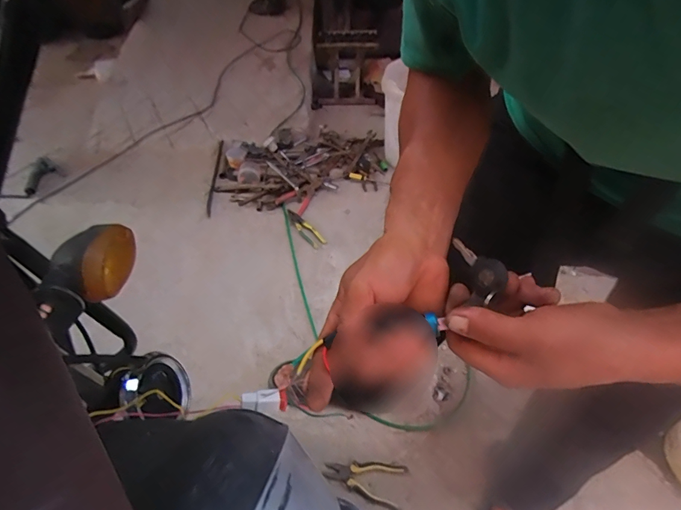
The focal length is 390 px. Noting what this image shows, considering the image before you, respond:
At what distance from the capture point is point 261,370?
1.093 metres

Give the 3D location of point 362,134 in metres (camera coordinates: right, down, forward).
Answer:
(0.103, -0.586, 1.883)

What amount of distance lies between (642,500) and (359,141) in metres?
1.547

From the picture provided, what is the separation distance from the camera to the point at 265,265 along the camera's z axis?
1.310 m

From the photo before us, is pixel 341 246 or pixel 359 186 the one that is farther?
pixel 359 186

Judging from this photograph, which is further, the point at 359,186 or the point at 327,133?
the point at 327,133

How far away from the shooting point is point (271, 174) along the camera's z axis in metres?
1.632

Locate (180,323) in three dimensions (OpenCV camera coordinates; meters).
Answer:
(-0.528, 0.226, 1.266)

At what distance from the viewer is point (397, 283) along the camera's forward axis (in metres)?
0.294

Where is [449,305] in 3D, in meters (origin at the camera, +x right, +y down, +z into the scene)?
(0.086, 0.040, 0.309)

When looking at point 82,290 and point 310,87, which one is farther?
point 310,87

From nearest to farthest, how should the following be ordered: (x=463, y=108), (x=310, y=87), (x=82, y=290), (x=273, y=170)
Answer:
(x=82, y=290), (x=463, y=108), (x=273, y=170), (x=310, y=87)

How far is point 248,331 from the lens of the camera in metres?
1.145

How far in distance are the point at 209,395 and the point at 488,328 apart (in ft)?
3.063

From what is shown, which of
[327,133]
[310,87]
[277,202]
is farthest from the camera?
[310,87]

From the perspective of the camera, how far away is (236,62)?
94.41 inches

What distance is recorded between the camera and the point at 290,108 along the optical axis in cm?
207.2

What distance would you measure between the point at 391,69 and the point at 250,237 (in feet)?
2.733

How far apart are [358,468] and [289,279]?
0.580 metres

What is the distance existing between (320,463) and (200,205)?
1.059 meters

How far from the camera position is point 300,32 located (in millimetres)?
2558

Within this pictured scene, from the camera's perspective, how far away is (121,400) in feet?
1.150

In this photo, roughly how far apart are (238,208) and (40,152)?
46.49 inches
